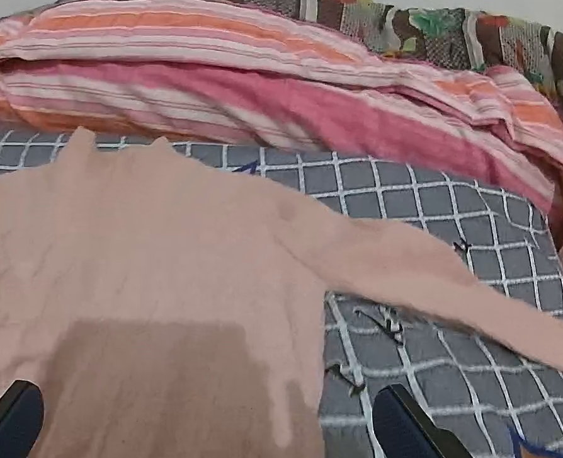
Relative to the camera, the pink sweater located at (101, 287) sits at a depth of 0.25m.
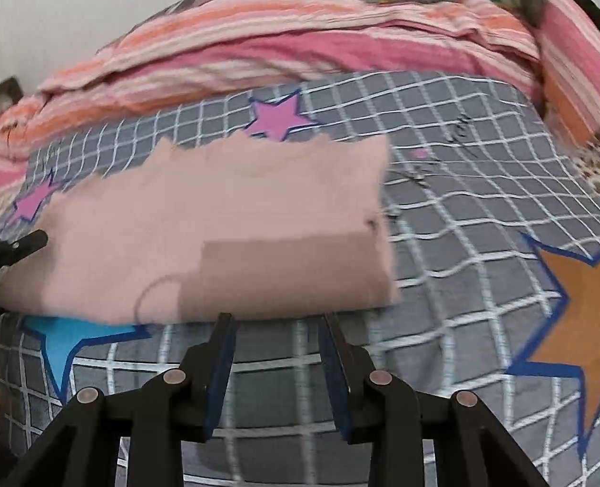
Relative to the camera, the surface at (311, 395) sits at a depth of 0.14m.
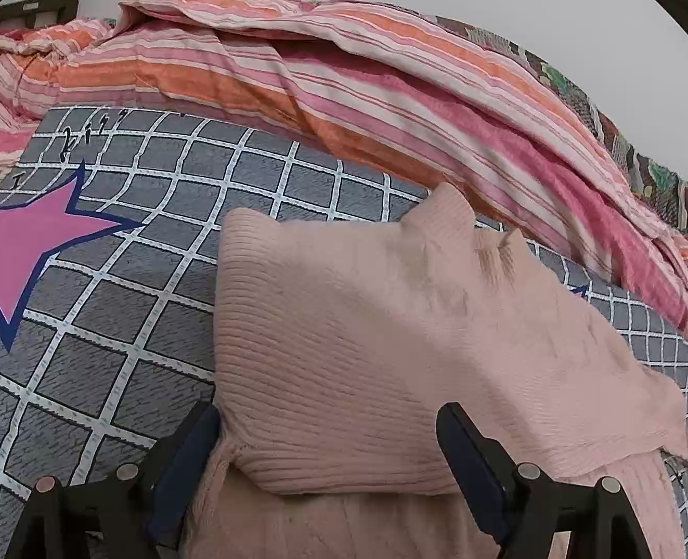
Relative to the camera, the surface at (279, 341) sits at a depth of 0.12m.
